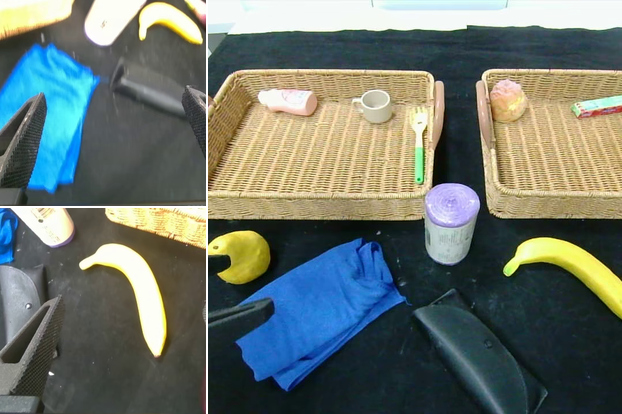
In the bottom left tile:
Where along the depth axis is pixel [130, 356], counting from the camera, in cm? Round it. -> 27
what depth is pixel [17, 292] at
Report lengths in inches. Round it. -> 12
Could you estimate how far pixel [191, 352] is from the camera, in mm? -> 246
